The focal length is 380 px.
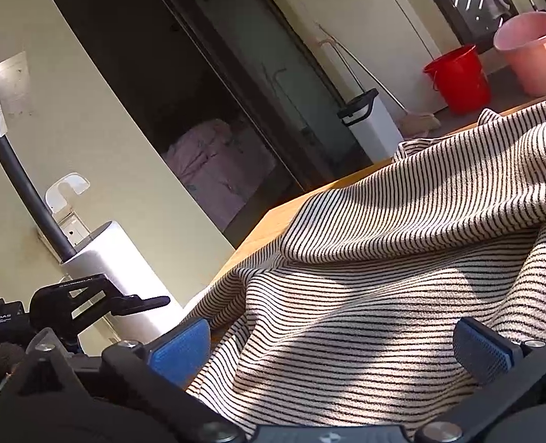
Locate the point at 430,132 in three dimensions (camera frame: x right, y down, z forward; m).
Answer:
(0.855, -0.502, 1.954)

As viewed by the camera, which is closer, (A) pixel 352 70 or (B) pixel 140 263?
(B) pixel 140 263

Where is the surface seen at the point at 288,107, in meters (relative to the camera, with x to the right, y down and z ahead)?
(0.077, -0.663, 2.167)

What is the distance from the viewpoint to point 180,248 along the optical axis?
886mm

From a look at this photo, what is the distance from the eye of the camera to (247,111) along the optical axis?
5.254 feet

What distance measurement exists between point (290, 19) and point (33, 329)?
239.5cm

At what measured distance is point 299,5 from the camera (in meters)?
2.112

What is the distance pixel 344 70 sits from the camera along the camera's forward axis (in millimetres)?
2201

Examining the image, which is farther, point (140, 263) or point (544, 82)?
point (544, 82)

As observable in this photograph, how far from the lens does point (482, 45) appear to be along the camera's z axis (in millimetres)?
1877

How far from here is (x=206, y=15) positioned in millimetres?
1482

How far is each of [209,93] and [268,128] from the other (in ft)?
2.517

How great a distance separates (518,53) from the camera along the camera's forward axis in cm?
136.7

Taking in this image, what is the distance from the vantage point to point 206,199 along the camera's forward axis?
1.998 m

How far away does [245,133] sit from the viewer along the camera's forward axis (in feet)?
7.857

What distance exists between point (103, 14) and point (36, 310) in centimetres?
187.6

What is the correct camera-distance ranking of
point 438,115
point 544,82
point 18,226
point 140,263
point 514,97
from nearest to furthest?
point 140,263 < point 18,226 < point 544,82 < point 514,97 < point 438,115

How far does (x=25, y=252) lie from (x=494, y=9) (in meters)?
2.440

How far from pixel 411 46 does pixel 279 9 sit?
870 millimetres

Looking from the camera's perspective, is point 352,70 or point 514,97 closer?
point 514,97

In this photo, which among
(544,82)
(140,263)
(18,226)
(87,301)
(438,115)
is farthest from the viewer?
(438,115)

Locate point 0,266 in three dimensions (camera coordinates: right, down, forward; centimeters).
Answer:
(-51.3, 7.5, 57.8)

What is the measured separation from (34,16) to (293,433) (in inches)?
43.64
